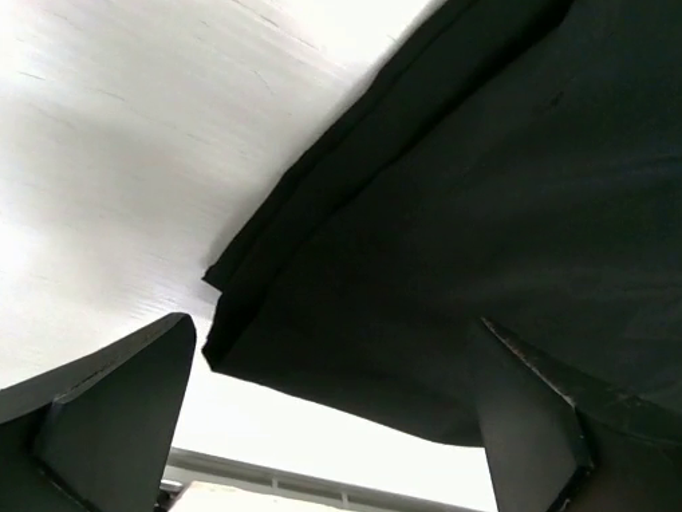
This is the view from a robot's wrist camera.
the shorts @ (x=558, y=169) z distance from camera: 18 cm
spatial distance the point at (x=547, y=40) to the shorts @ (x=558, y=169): 5 cm
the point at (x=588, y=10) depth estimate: 15 cm
